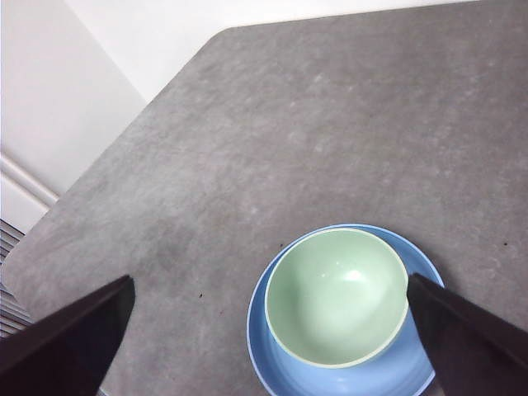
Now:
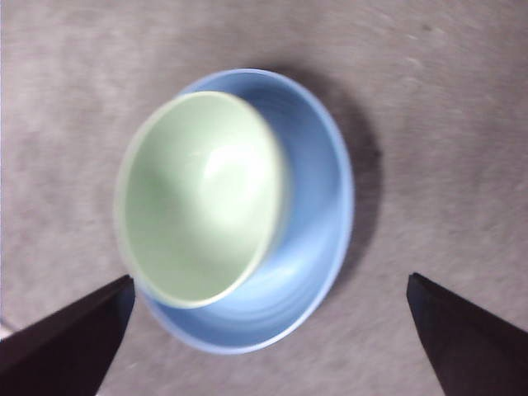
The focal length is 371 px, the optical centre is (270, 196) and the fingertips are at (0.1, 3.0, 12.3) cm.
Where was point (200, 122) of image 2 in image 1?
[340, 248]
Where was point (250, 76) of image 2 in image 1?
[380, 232]
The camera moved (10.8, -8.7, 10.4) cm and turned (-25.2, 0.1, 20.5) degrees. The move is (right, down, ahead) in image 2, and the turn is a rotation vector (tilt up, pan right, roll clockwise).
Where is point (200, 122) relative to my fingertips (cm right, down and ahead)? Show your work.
Match in image 1: (340, 248)
Lens distortion: small
With the camera's turn undone = (340, 248) rotated by (25.2, -0.1, -20.5) degrees = (327, 55)
Shift in x = 327 - 200 = 127 px
Pixels from centre = 327 - 270 = 57 px
Depth = (focal length * move right - pixels from centre * move ahead) / shift = (371 * 10.8 - 57 * 10.4) / 127 = (4006.8 - 592.8) / 127 = 3414 / 127 = 26.9 cm
Right of the camera = (x - centre x) * depth / focal length = (200 - 270) * 26.9 / 371 = -5.1 cm
Down from the camera = (y - centre y) * depth / focal length = (122 - 196) * 26.9 / 371 = -5.4 cm
From the fingertips = (right, down, depth) - fingertips = (-5.1, -5.4, 26.9) - (0.1, 3.0, 12.3) = (-5.2, -8.4, 14.6) cm
If I closed now, would that point be between the fingertips? no
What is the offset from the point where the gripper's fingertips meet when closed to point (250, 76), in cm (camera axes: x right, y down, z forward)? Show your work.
Match in image 1: (380, 232)
Lens distortion: small
With the camera's turn undone = (380, 232) rotated by (25.2, -0.1, -20.5) degrees = (363, 21)
Shift in x = 363 - 250 = 113 px
Pixels from centre = 363 - 270 = 93 px
Depth = (focal length * move right - pixels from centre * move ahead) / shift = (371 * 10.8 - 93 * 10.4) / 113 = (4006.8 - 967.2) / 113 = 3039.6 / 113 = 26.9 cm
Right of the camera = (x - centre x) * depth / focal length = (250 - 270) * 26.9 / 371 = -1.5 cm
Down from the camera = (y - centre y) * depth / focal length = (76 - 196) * 26.9 / 371 = -8.7 cm
From the fingertips = (right, down, depth) - fingertips = (-1.5, -8.7, 26.9) - (0.1, 3.0, 12.3) = (-1.6, -11.7, 14.6) cm
If I closed now, would that point be between the fingertips? no
